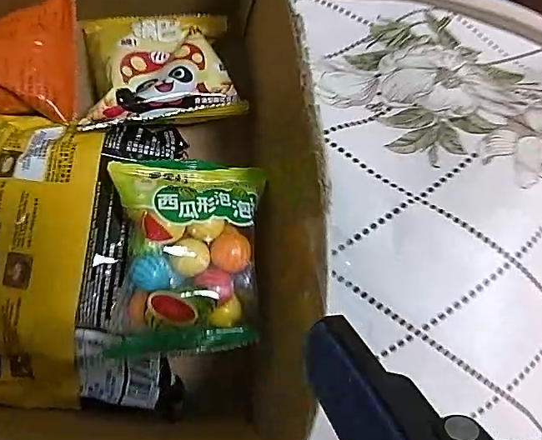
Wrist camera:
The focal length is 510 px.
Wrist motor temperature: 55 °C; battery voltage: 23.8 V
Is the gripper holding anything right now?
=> Nothing that can be seen
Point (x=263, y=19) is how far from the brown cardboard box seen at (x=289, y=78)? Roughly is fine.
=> 47 millimetres
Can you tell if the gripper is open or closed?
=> Not clear from this view
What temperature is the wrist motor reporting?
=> The wrist motor is reporting 55 °C.
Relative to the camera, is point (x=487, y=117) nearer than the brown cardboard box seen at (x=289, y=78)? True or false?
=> false
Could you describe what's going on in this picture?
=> A cardboard box holding several colorful snack and candy packets sits on a white surface with a floral and dotted diamond pattern. One clear packet shows round, brightly colored candies, and another has a cartoon panda on it. A dark piece of equipment reaches in from the bottom edge.
